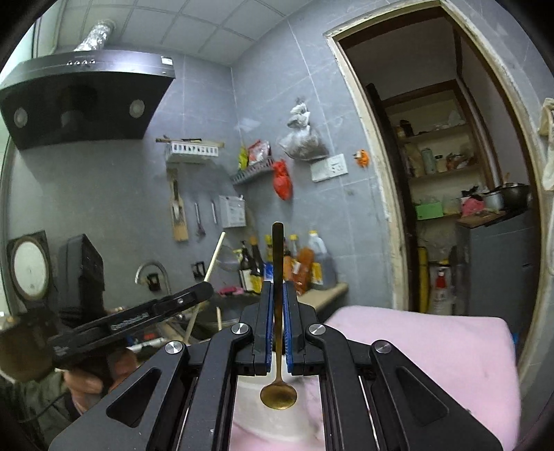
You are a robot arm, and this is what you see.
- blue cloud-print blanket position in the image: No blue cloud-print blanket visible
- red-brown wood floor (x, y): Not found
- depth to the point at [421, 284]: 56 inches
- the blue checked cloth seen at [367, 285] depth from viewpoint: Not in view
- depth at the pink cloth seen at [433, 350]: 11 inches
